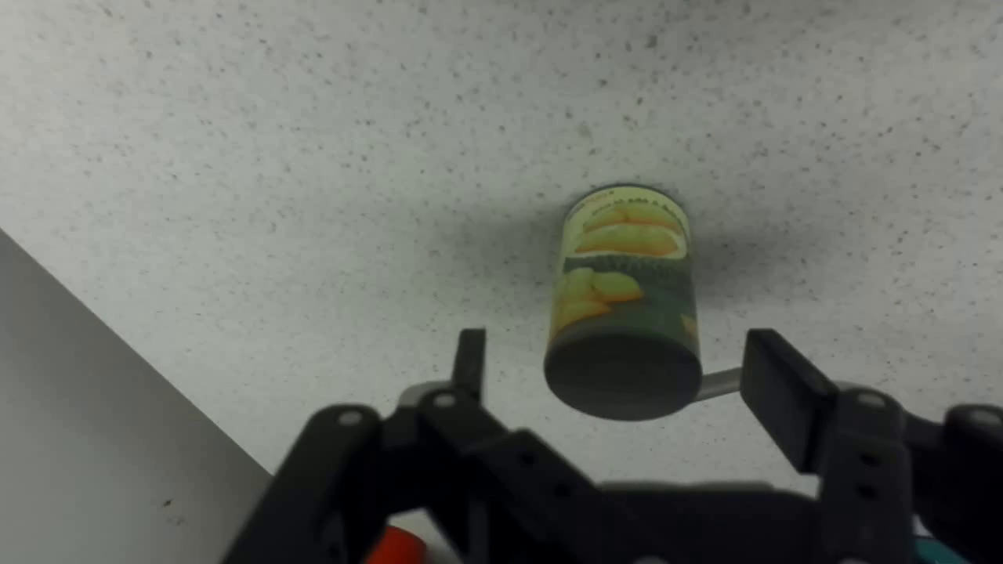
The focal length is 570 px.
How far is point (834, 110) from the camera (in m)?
0.154
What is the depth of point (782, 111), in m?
0.157
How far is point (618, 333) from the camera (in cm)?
14.3
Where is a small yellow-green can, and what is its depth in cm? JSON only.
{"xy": [621, 365], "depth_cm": 15.1}
